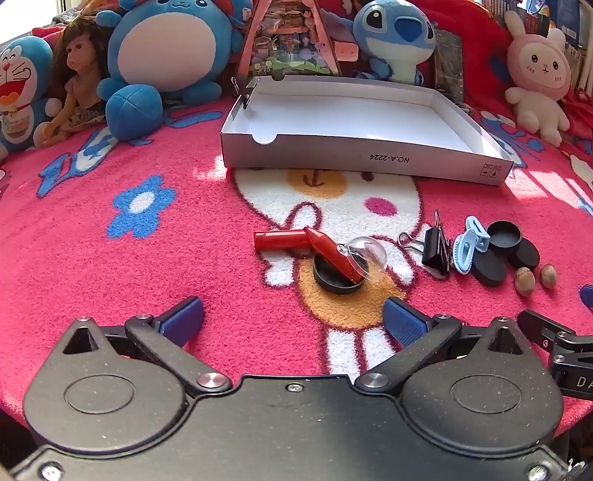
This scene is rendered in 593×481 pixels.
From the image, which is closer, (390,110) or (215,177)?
(215,177)

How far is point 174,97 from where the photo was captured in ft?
1.23

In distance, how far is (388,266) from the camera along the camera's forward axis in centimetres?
17.3

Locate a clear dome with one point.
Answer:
(367, 255)

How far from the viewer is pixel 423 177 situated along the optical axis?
24.7 cm

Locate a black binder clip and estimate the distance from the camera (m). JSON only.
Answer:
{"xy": [436, 248], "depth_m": 0.168}

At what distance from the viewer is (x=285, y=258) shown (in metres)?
0.18

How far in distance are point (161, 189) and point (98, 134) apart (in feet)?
0.74

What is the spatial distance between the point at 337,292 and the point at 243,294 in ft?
0.18

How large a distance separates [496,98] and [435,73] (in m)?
0.17

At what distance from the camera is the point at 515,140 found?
34.6cm

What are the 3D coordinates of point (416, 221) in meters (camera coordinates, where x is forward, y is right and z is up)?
(0.204, 0.097, 0.009)

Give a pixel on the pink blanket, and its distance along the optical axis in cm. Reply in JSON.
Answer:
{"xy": [111, 278], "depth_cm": 15.9}

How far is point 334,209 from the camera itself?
0.21 meters

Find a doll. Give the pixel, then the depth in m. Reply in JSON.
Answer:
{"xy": [80, 81], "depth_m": 0.315}

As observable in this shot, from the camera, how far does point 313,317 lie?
147mm

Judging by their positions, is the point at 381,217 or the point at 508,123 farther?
the point at 508,123

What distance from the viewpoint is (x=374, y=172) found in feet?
0.81

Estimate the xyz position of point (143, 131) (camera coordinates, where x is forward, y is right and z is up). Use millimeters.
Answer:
(294, -190, 128)

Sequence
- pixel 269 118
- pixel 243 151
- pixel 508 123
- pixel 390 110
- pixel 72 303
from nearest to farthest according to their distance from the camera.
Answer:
pixel 72 303
pixel 243 151
pixel 269 118
pixel 390 110
pixel 508 123

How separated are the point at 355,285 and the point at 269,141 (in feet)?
0.46

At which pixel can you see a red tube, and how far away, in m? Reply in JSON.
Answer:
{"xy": [280, 239], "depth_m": 0.176}

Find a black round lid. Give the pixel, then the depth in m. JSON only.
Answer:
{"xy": [335, 281], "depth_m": 0.160}
